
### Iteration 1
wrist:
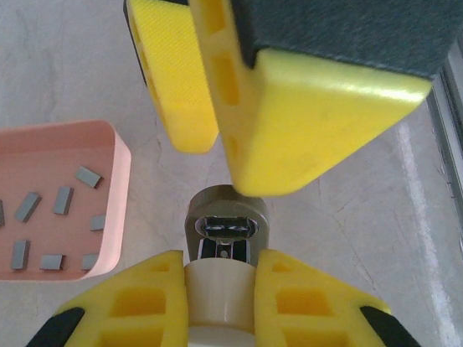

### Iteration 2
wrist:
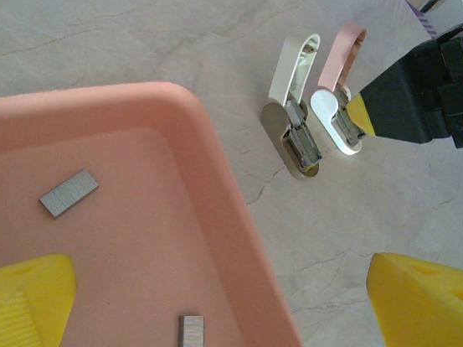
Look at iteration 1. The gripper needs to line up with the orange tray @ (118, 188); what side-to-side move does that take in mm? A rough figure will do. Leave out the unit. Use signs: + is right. -84
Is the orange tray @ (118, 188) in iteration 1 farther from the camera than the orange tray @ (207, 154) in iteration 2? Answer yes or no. yes
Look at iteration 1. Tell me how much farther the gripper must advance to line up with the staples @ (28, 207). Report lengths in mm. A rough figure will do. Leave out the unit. 183
